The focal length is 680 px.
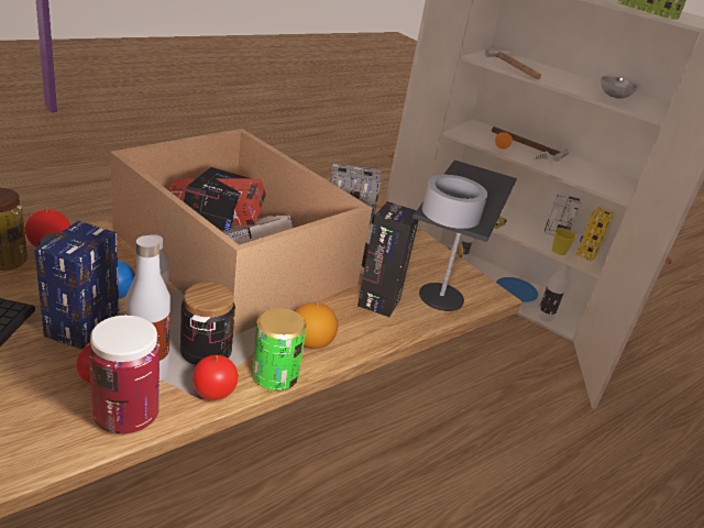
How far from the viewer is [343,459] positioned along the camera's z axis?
2112 mm

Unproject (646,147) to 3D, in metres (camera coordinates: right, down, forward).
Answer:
(1.164, -0.459, 2.666)

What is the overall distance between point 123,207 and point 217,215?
195 mm

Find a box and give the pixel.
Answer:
(387, 259)

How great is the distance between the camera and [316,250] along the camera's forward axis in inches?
46.68

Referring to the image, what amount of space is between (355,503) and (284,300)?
1019mm

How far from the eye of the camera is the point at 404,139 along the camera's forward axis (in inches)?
98.81

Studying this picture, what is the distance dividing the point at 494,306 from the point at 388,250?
28.7 centimetres

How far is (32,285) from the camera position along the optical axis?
117.3 cm

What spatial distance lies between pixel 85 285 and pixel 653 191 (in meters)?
1.944

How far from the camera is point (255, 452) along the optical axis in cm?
208.2

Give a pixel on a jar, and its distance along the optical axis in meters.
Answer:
(1, 229), 1.148 meters

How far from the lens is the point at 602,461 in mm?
2274

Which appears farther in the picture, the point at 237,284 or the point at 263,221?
the point at 263,221

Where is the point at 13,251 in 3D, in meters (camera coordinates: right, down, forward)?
(-0.585, -0.022, 1.181)

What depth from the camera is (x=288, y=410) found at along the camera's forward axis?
2.252 m

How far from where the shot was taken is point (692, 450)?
2.386m

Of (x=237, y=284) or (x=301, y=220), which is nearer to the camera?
(x=237, y=284)

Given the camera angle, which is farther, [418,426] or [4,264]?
[418,426]
